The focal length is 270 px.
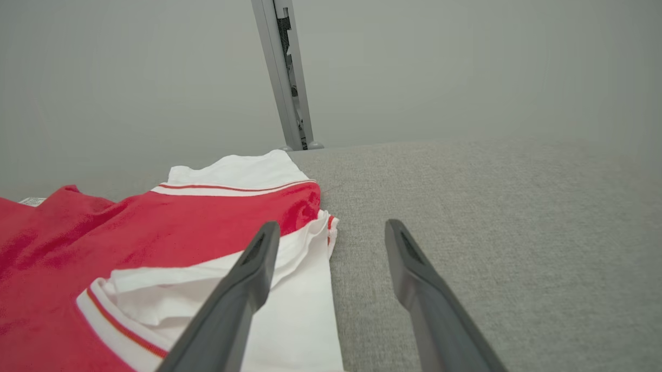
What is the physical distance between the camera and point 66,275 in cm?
17.7

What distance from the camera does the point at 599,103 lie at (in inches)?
22.08

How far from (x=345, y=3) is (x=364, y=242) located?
0.470 m

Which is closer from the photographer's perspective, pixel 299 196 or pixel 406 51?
pixel 299 196

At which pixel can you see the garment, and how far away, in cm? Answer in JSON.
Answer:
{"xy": [144, 221], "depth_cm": 21.2}

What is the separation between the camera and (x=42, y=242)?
193mm

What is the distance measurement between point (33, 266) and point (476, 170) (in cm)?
38.3

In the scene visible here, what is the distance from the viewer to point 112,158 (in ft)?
2.116

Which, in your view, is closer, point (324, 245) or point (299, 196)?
point (324, 245)

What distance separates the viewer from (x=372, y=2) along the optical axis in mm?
486

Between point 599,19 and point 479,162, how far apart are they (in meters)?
0.479

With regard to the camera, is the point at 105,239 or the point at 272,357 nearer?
the point at 272,357

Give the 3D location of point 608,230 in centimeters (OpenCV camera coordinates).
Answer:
(20.2, 3.2, 18.6)

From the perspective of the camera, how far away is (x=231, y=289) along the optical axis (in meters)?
0.071

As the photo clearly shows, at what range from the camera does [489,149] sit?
0.303 m

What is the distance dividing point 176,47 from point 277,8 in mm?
207

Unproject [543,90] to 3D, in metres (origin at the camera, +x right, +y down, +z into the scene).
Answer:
(0.435, -0.197, 0.553)

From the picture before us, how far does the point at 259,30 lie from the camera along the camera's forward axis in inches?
20.07
